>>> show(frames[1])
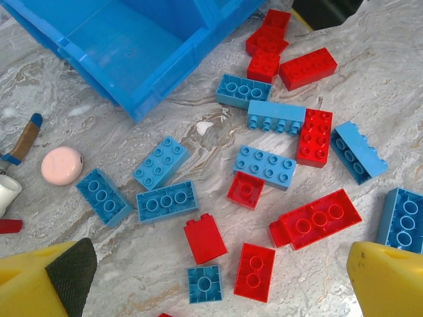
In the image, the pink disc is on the left.
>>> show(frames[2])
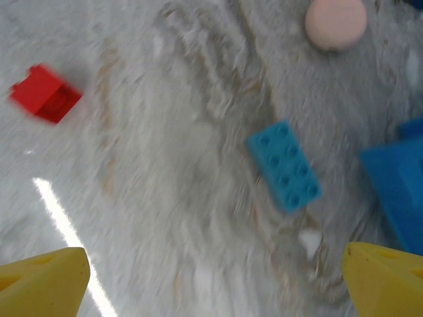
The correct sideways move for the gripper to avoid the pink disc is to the left.
